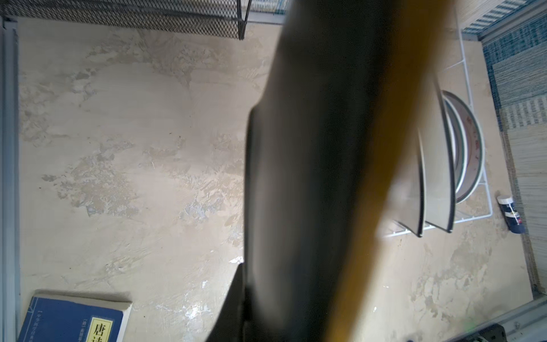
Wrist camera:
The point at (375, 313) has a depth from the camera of 40.4 centimetres.
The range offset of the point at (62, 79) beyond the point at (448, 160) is 11.4 centimetres.
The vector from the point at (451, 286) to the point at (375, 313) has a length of 22.4 centimetres.
